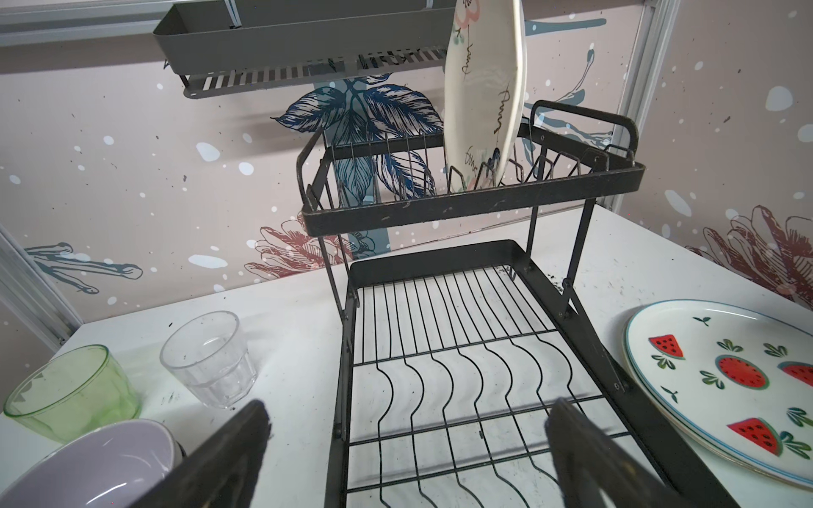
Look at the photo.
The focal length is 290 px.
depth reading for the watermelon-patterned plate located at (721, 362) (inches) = 12.9
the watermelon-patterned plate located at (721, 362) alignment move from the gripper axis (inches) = right 14.4 / down 6.6
